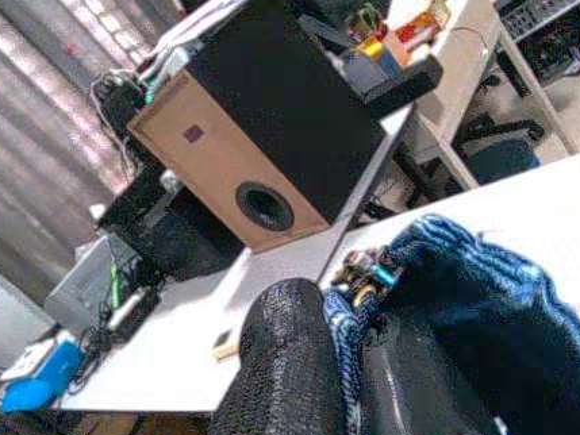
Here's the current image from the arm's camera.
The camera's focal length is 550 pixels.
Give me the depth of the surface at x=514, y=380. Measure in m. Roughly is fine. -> approximately 0.09 m
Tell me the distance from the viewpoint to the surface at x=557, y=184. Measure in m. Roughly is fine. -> approximately 0.58 m
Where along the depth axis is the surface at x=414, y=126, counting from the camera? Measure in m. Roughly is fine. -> approximately 1.09 m
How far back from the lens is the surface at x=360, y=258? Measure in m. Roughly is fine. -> approximately 0.08 m
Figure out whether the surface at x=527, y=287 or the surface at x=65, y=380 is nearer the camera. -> the surface at x=527, y=287
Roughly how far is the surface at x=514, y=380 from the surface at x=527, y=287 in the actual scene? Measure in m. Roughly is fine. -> approximately 0.02 m
